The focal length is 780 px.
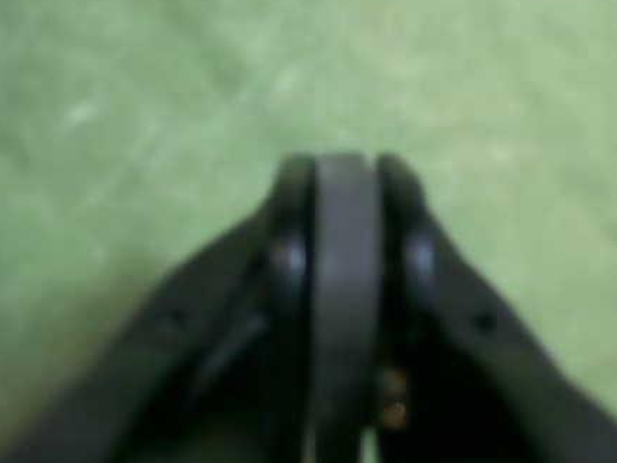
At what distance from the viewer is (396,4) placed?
174 millimetres

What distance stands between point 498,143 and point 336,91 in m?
0.04

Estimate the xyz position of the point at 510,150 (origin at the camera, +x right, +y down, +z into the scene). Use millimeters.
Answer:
(48, -19, 183)

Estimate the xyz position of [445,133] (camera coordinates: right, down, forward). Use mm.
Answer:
(32, -23, 179)

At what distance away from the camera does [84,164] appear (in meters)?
0.16

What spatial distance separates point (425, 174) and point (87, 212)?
0.07 metres

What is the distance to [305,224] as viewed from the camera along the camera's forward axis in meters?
0.10

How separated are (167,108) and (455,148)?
66mm

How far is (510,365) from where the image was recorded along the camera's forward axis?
0.08 meters

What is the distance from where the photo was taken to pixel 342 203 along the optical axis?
10.2 cm

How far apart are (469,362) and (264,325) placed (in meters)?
0.03

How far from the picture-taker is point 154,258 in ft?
0.55

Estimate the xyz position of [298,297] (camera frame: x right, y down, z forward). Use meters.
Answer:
(-0.001, 0.008, 0.096)

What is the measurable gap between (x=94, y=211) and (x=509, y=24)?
4.05 inches

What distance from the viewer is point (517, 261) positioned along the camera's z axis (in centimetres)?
18.5

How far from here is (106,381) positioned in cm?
7.9

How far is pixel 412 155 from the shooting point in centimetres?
17.8
